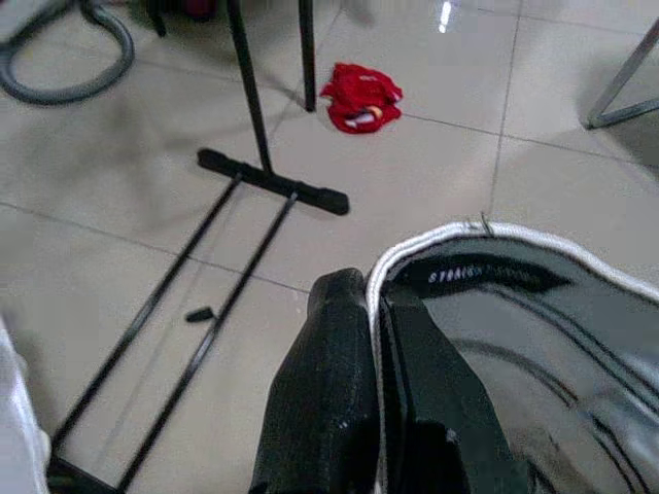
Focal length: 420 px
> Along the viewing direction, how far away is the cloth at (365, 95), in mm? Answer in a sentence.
The cloth at (365, 95) is at a depth of 1074 mm.
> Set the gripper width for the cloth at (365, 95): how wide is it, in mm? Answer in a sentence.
The cloth at (365, 95) measures 222 mm across.
